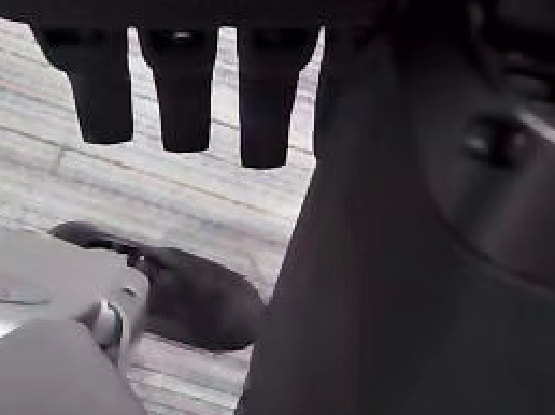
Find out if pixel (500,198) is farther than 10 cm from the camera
No

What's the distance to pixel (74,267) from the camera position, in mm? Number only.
324

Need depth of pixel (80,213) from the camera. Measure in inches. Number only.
21.8

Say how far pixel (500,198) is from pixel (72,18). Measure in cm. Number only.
5.3

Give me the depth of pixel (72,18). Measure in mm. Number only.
77

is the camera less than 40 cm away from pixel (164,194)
No

